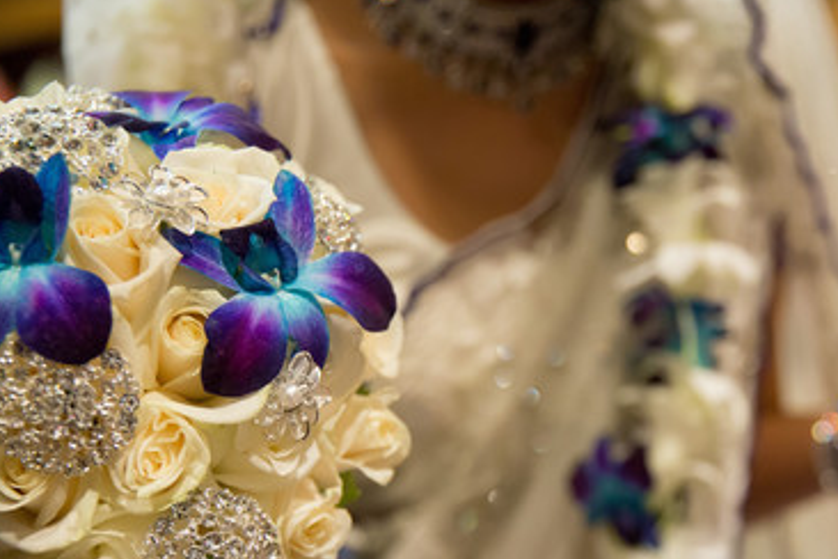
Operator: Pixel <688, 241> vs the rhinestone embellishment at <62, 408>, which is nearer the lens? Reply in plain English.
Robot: The rhinestone embellishment at <62, 408>.
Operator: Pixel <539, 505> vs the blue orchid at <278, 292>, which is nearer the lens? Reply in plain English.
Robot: The blue orchid at <278, 292>.
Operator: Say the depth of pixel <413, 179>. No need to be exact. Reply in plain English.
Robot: Roughly 94 centimetres.
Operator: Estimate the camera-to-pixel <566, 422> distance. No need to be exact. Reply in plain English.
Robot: Pixel <566, 422> sits about 96 centimetres away.
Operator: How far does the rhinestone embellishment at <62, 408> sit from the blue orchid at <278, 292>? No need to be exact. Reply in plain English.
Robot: ~8 centimetres
